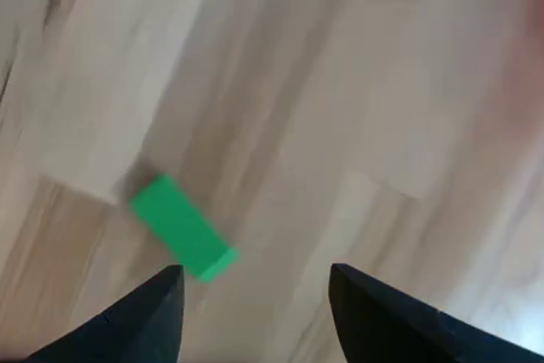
<question>Side offset from my fingertips to the green eraser near 183,228?
[A] right by 3 centimeters
[B] left by 3 centimeters</question>
<answer>[B]</answer>
<question>How far must the end effector move forward until its tips are level with the green eraser near 183,228? Roughly is fine.</question>
<answer>6 centimeters.</answer>
